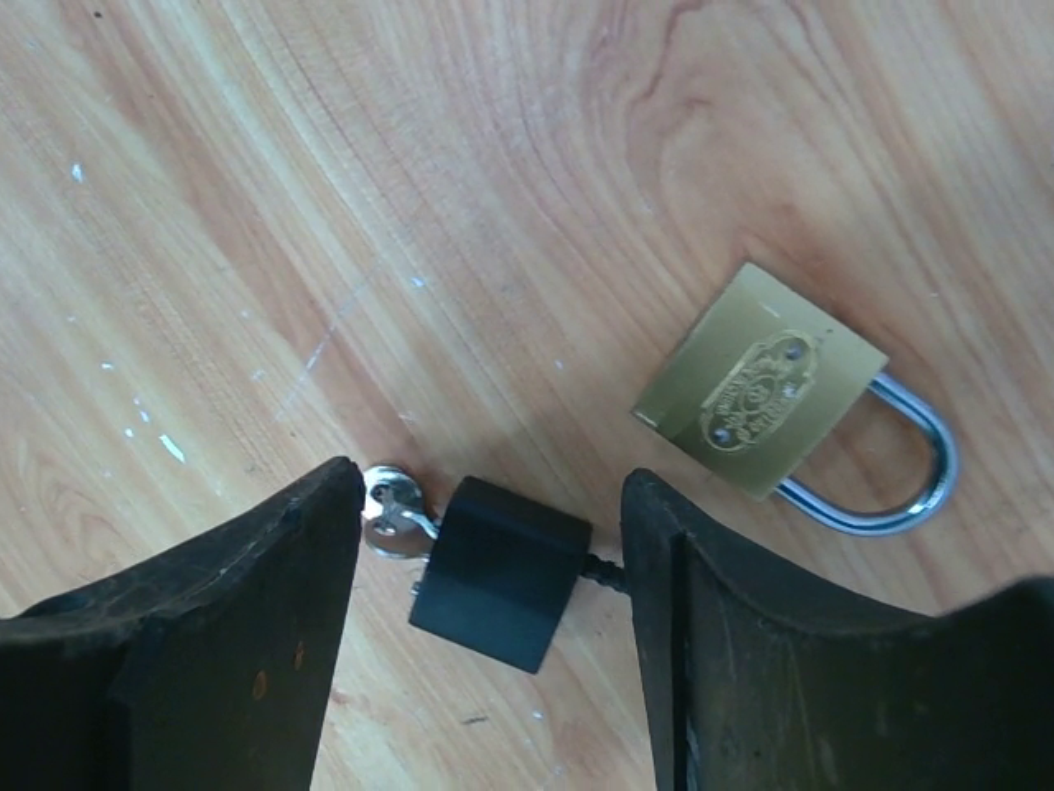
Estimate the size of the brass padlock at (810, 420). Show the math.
Actual size ≈ 5.9 cm
Endpoints: (689, 334), (934, 510)
Size in the image = √((934 - 689)² + (510 - 334)²) = 302 px
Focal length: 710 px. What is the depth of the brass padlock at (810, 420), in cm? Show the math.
Distance = focal length · actual size / size in the image = 710 · 5.9 / 302 = 13.9 cm
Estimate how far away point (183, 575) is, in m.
0.09
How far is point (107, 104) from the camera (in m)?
0.16
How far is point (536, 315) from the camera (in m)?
0.15
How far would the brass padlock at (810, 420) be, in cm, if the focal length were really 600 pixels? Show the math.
Distance = focal length · actual size / size in the image = 600 · 5.9 / 302 = 11.7 cm
